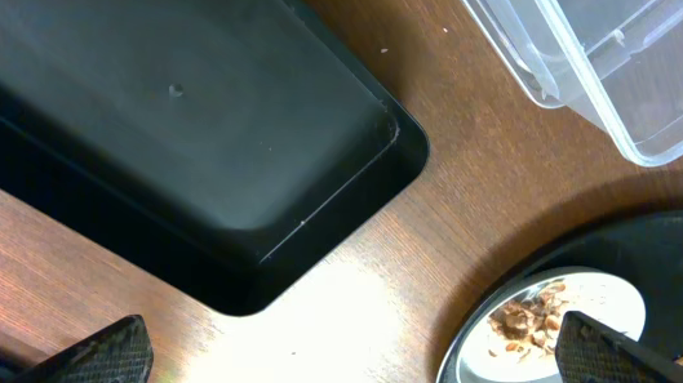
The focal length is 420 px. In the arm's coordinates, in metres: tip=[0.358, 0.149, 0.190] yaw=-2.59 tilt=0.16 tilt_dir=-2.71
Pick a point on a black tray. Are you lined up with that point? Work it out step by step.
Black tray: pixel (163, 105)
Where the gripper would land: (310, 103)
Error right in the picture: about -0.089 m
Error up in the picture: about 0.002 m
Picture right, in the arm's axes = (cos(yaw), sin(yaw)) = (cos(-2.59), sin(-2.59)) = (-0.852, -0.524)
Picture up, in the arm's axes = (-sin(yaw), cos(yaw)) = (0.524, -0.852)
Move = error right * picture right + error up * picture up = -0.089 * (-0.852, -0.524) + 0.002 * (0.524, -0.852) = (0.077, 0.045) m
New position = tip + move = (0.358, 0.149) + (0.077, 0.045) = (0.435, 0.194) m
Length of the move = sqrt(0.077^2 + 0.045^2) = 0.089 m
Lined up (within 0.02 m)? 0.089 >= 0.02, so no
